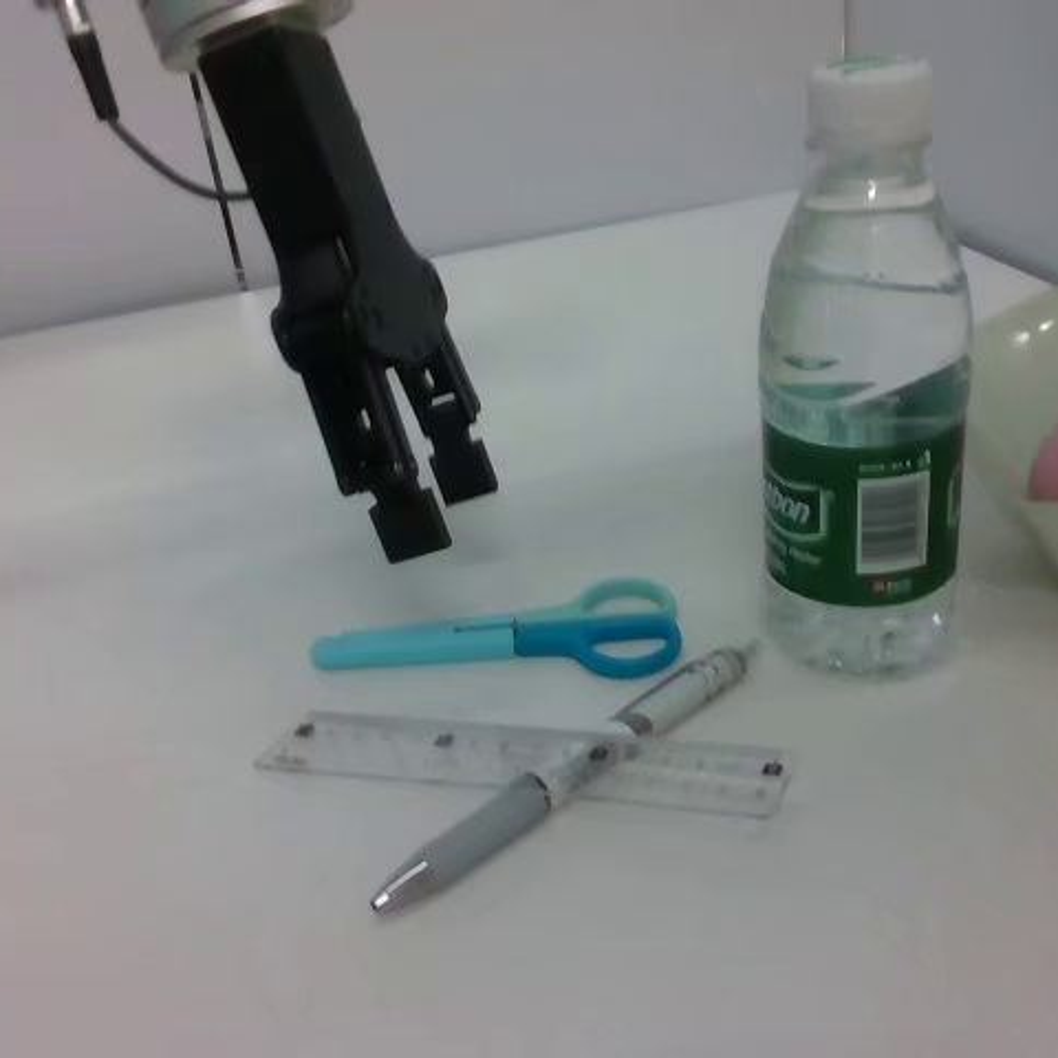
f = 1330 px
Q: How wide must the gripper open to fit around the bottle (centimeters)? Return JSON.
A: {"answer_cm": 5.9}
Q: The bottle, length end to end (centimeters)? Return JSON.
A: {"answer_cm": 18.0}
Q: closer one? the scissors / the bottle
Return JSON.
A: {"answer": "bottle"}
